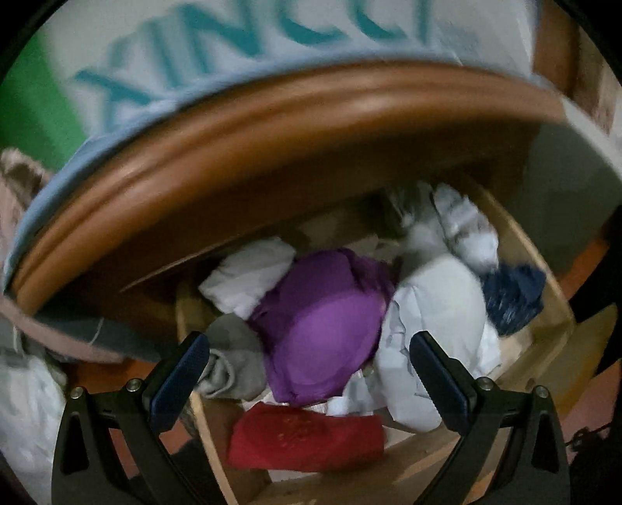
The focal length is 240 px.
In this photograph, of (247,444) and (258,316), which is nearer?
(247,444)

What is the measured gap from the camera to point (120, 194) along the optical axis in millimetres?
63

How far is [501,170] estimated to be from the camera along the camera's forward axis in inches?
7.24

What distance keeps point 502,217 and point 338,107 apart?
0.232 meters

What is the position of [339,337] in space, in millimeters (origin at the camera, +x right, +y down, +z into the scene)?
(22, 52, 164)

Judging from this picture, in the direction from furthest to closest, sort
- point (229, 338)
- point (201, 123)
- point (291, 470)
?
1. point (229, 338)
2. point (291, 470)
3. point (201, 123)

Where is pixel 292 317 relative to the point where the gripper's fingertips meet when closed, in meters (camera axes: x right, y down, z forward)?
(-0.013, 0.006, 0.054)

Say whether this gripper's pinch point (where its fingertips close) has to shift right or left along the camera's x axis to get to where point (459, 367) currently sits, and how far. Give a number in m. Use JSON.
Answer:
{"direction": "right", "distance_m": 0.056}

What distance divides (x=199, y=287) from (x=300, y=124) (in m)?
0.194

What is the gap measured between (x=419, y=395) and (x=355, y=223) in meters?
0.223

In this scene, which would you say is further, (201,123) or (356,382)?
(356,382)

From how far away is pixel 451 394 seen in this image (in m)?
0.063

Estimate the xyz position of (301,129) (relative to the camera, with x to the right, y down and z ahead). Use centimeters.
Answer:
(-0.2, -4.4, 6.9)

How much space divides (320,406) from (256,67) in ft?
0.836

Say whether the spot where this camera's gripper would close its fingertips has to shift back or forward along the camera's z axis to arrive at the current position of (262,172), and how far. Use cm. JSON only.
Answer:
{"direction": "back", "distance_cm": 5.4}

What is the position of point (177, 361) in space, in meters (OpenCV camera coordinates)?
(-0.052, 0.037, 0.077)

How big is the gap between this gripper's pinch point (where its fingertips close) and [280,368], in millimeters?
90

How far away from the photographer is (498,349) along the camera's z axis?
0.171 metres

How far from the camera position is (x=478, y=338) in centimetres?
16.6

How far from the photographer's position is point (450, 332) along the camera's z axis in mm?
168

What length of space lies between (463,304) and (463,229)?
0.280 feet

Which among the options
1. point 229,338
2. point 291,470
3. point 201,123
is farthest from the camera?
point 229,338

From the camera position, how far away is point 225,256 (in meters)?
0.231

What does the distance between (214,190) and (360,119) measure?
0.056 m

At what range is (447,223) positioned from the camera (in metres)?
0.224

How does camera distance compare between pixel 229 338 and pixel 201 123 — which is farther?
pixel 229 338

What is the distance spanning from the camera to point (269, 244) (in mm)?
239
